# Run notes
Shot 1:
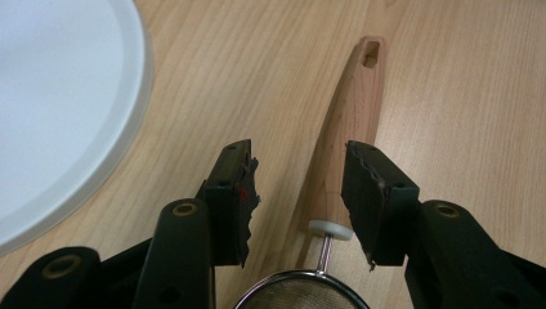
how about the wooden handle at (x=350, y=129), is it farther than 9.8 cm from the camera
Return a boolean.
True
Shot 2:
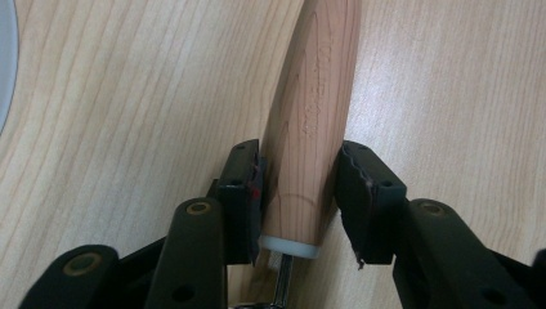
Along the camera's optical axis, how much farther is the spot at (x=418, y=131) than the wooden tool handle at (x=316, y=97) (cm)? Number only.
2.3
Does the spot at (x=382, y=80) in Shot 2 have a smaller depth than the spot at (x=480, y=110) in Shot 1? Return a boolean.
True
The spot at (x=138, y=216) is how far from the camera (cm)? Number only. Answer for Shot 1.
14.4
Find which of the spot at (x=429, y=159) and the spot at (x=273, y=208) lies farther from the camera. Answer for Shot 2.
spot at (x=429, y=159)
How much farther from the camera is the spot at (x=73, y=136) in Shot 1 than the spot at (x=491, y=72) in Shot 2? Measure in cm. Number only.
2.3
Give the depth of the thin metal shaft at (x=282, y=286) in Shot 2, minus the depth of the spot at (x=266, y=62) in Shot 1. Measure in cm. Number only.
-8.8
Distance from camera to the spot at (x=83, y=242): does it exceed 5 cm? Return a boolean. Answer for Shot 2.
True
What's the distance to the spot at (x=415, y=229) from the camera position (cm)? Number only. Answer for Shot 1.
7.2
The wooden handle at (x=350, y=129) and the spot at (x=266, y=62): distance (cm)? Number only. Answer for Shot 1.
7.1
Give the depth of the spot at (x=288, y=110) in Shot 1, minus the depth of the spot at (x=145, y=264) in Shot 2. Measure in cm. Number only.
9.9
